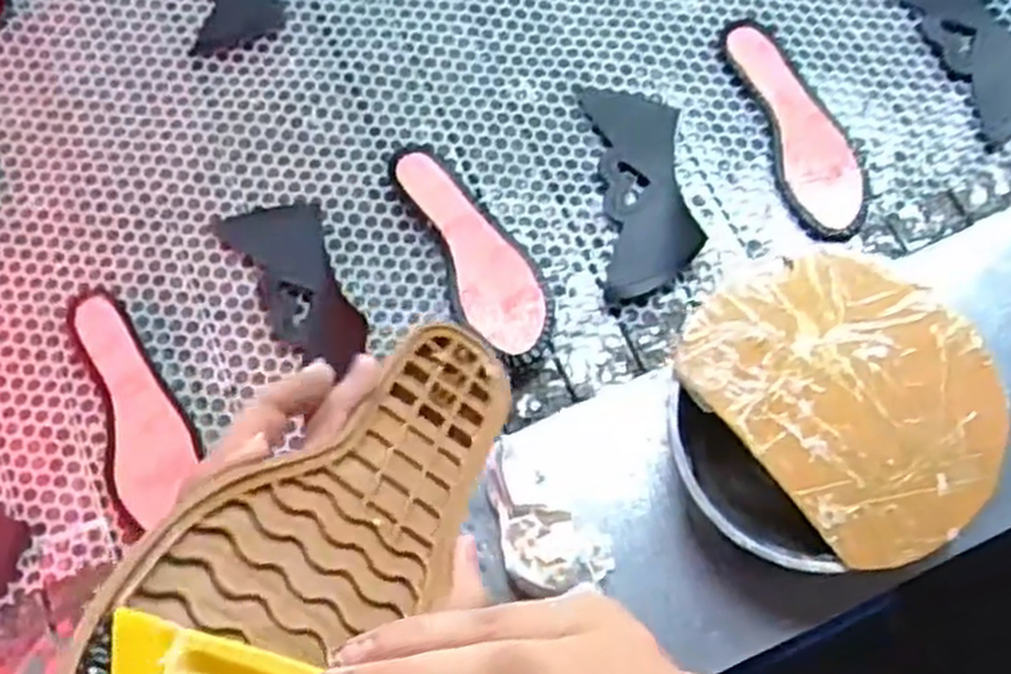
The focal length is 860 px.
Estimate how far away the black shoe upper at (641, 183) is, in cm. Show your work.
Endpoints: (610, 90), (640, 301)
Physical size ≈ 19.6 cm
Apparent size = √((640 − 610)² + (301 − 90)²) = 213 px
Distance from the camera = focal length × physical size ÷ apparent size = 860 × 19.6 ÷ 213 = 79.1 cm
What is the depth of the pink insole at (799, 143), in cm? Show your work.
Endpoints: (741, 20), (850, 237)
Physical size ≈ 23.0 cm
Apparent size = √((850 − 741)² + (237 − 20)²) = 243 px
Distance from the camera = focal length × physical size ÷ apparent size = 860 × 23.0 ÷ 243 = 81.4 cm
